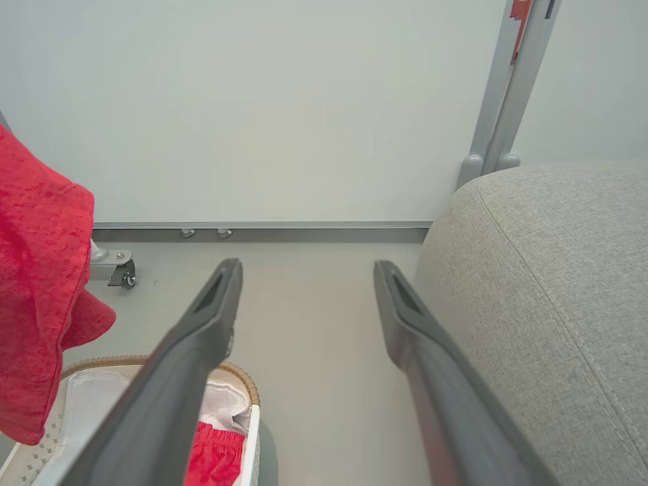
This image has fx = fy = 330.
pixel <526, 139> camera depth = 648 millimetres.
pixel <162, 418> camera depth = 59 millimetres.
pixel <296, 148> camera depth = 662 millimetres.
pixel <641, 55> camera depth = 550 millimetres.
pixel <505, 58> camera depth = 564 millimetres.
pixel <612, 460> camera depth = 190 millimetres.
